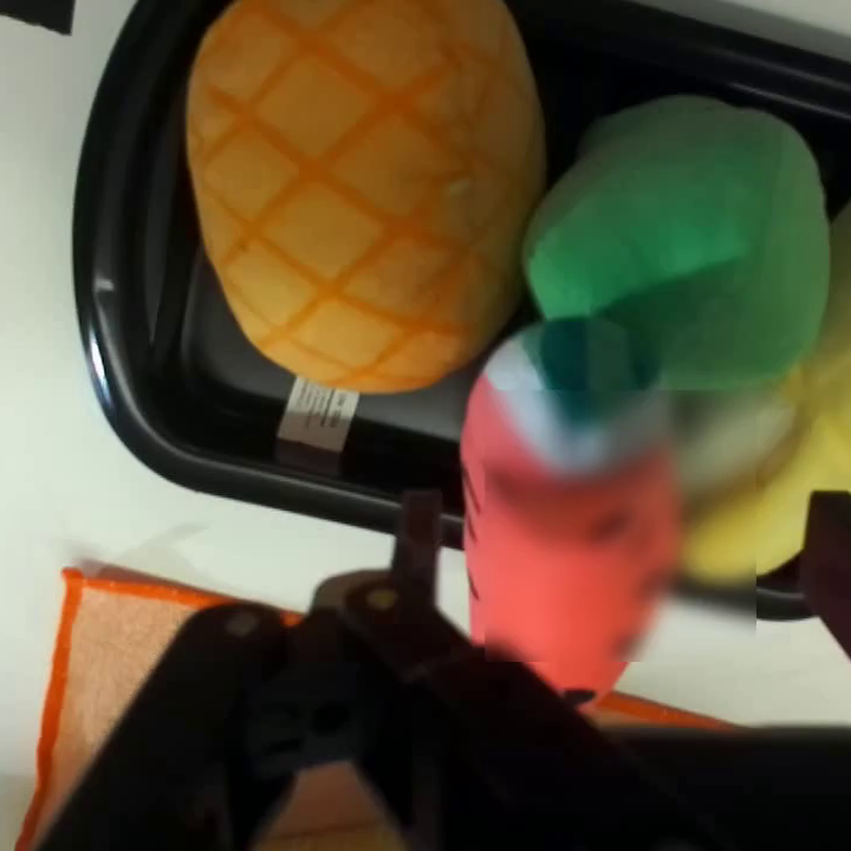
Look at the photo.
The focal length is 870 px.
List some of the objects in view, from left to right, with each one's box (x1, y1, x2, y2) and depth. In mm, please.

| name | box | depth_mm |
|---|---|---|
| orange cloth | [15, 567, 725, 851] | 290 |
| orange pineapple plush toy | [187, 0, 545, 392] | 183 |
| green plush toy | [525, 96, 830, 391] | 178 |

